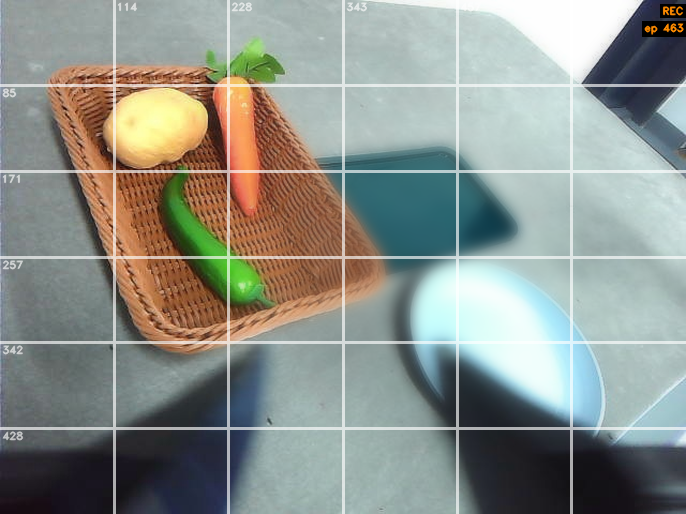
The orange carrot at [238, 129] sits 0.38 meters from the gripper's fingertips.
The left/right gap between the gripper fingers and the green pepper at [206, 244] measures 0.11 meters to the left.
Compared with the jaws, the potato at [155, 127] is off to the left.
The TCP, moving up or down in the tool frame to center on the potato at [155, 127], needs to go 0.03 meters up.
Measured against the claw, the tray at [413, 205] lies right.
